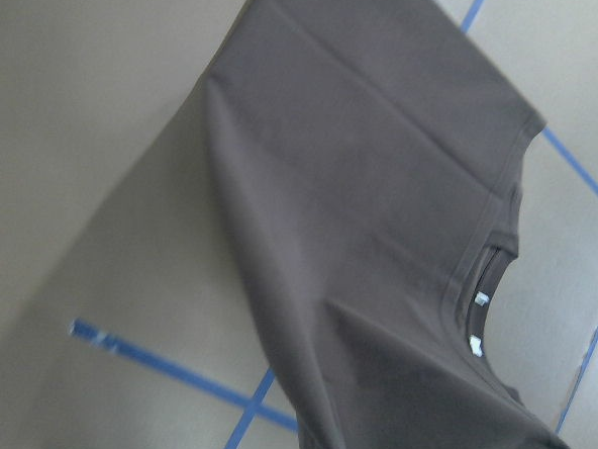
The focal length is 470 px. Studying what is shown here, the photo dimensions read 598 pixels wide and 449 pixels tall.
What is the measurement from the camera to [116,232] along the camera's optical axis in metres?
0.341

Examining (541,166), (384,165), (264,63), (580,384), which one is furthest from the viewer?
(580,384)

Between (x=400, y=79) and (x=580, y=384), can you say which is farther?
(x=580, y=384)

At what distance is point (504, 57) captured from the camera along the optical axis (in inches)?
19.56

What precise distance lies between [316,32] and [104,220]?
0.232 m

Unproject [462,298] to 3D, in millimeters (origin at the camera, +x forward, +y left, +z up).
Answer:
(478, -167, -76)

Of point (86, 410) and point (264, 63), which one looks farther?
point (264, 63)

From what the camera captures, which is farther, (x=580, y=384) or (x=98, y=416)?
(x=580, y=384)

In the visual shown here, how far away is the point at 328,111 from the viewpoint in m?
0.412

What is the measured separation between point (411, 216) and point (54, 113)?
0.311 meters

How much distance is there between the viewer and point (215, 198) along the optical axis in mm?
370

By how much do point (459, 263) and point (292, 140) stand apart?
21.5cm

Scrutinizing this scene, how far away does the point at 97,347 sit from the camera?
339 millimetres

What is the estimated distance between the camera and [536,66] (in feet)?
1.700

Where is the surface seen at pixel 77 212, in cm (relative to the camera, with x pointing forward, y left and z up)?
(33.0, 15.4, 0.8)

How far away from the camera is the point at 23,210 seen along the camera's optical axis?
31.6 centimetres

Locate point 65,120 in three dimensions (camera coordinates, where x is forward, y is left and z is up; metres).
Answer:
(0.325, 0.160, 0.071)

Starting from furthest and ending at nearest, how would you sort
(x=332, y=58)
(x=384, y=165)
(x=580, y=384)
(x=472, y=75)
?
(x=580, y=384)
(x=472, y=75)
(x=384, y=165)
(x=332, y=58)

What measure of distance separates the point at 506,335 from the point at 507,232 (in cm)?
11.7

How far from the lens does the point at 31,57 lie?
1.031 ft

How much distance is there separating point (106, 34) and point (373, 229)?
0.873ft

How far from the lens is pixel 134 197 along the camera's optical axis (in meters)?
0.346

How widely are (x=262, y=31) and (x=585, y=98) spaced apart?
0.413 m
